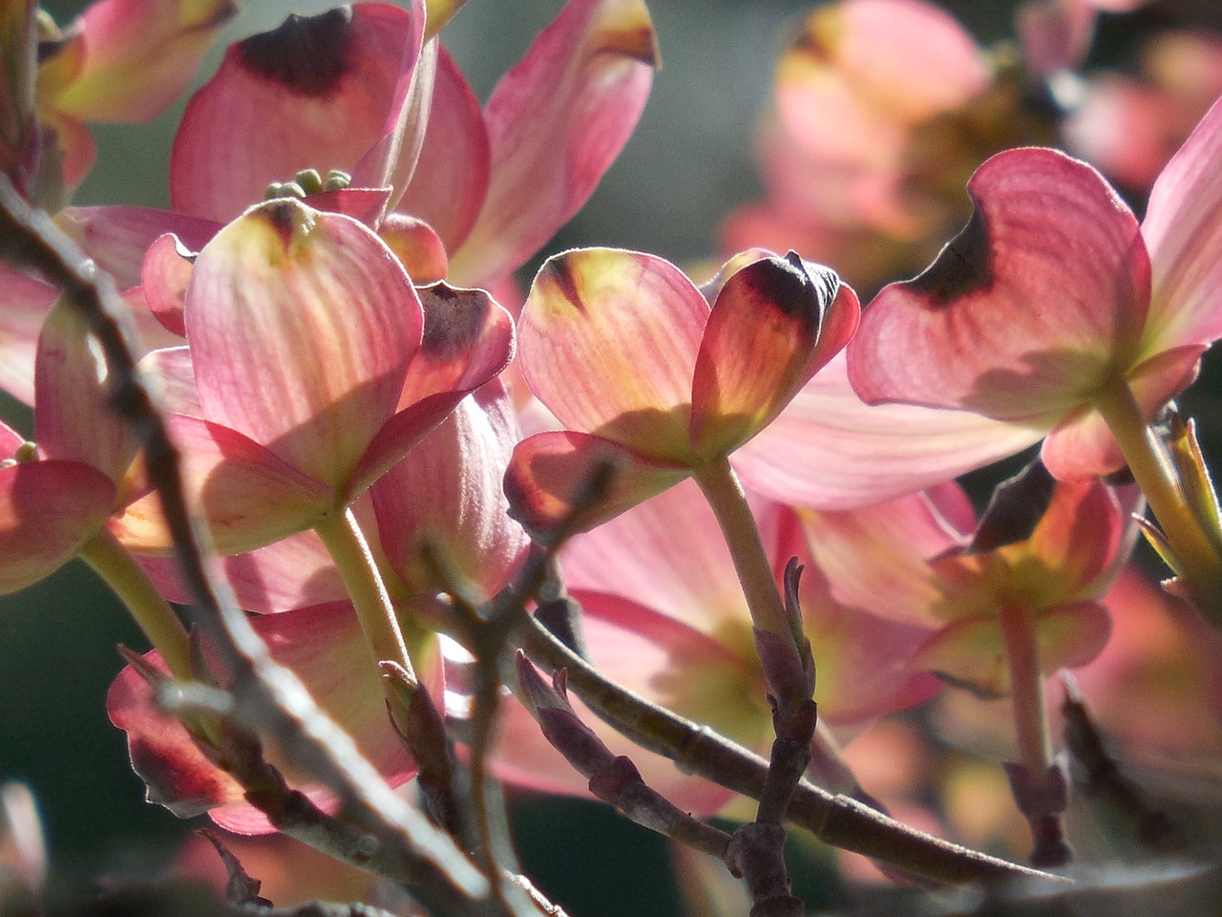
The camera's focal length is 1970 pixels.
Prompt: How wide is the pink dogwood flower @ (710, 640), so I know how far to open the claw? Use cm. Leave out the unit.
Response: 6.9

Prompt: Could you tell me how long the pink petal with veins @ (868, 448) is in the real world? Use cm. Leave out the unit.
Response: 4.7

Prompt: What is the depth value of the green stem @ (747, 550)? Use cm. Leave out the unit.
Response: 27.3

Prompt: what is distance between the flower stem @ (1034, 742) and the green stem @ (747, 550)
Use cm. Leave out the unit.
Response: 7.7

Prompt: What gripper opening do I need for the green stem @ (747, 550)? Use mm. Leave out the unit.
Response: 5

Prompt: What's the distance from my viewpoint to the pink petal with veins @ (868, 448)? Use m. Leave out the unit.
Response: 0.294

